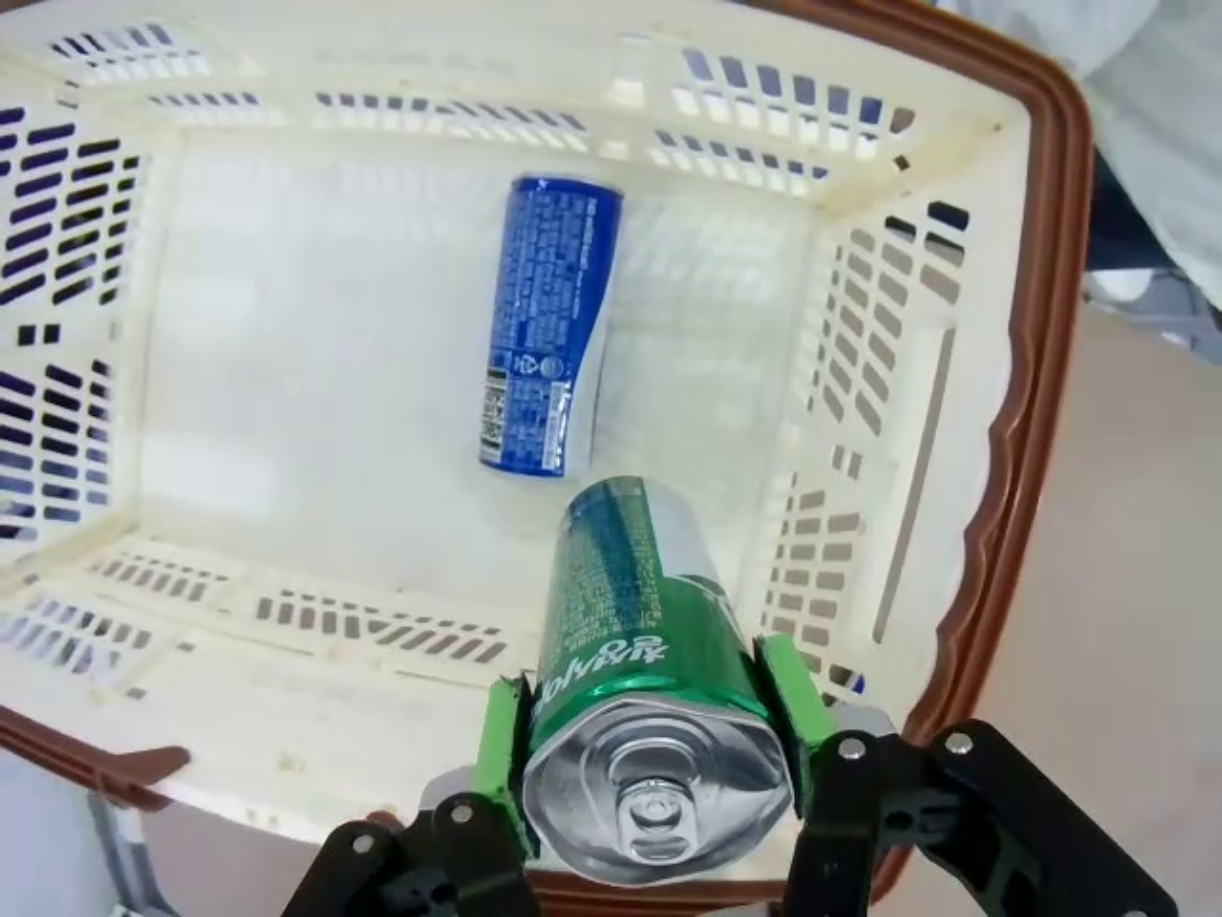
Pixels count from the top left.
<question>how far the green can near (650, 669) from the blue can near (550, 321)
Report lengths in meters.</question>
<answer>0.201</answer>
<question>gripper aperture needed for the blue can near (550, 321)? Report lengths in meters.</question>
<answer>0.044</answer>
<question>Tell me how far into the scene the blue can near (550, 321) sits, measured from the camera. Report lengths in meters.</question>
<answer>0.284</answer>
<question>If you measured the blue can near (550, 321) with a tape, what would you get along its longest side? Report lengths in meters.</question>
<answer>0.128</answer>
